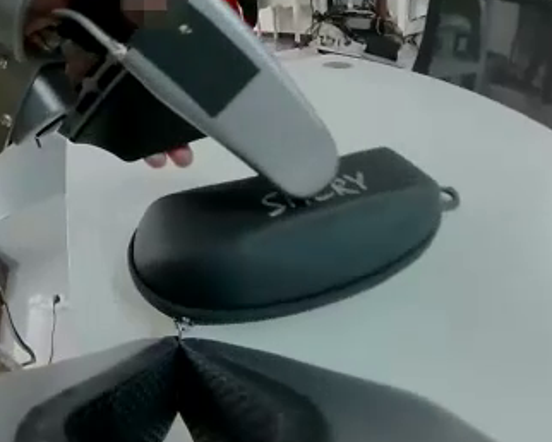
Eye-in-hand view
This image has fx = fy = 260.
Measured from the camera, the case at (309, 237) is 12.5 centimeters away.
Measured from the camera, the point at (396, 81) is 41.9 centimeters away.
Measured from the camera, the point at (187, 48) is 7.5 centimeters away.
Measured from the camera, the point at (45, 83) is 7.4 centimeters away.
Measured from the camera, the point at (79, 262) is 14.2 centimeters away.
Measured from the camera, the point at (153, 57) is 7.2 centimeters away.
